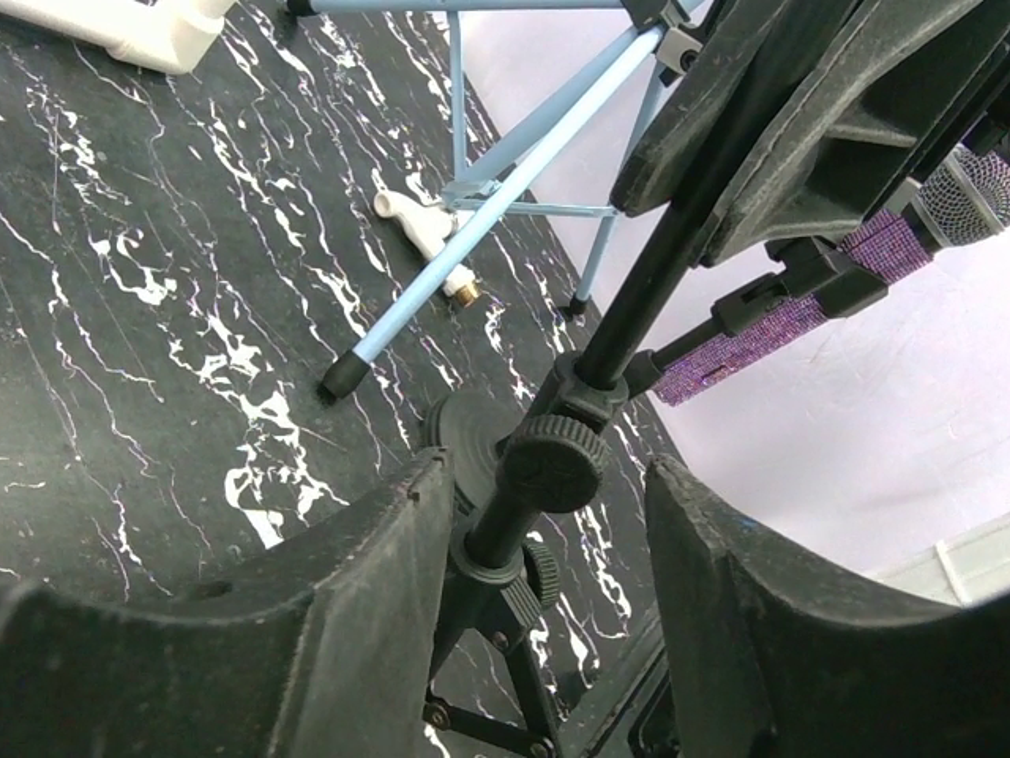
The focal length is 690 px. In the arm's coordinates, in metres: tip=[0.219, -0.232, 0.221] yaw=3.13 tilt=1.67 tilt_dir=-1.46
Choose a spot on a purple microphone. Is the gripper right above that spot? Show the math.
Purple microphone: at (974, 198)
Spot straight below the gripper: (544, 466)
Gap right in the image ~ 0.164 m
Gap up in the image ~ 0.209 m
Image right, in the arm's axes = (cos(yaw), sin(yaw)) = (cos(3.13), sin(3.13)) = (-1.000, 0.012)
Image up, in the arm's axes = (-sin(yaw), cos(yaw)) = (-0.012, -1.000)
Move = gap right * image right + gap up * image up = 0.164 * (-1.000, 0.012) + 0.209 * (-0.012, -1.000) = (-0.167, -0.207) m
Goal = tip + move = (0.219, -0.232) + (-0.167, -0.207) = (0.052, -0.439) m
Distance to move = sqrt((-0.167)**2 + (-0.207)**2) = 0.266 m
Lined up (within 0.02 m)? 0.266 >= 0.02, so no
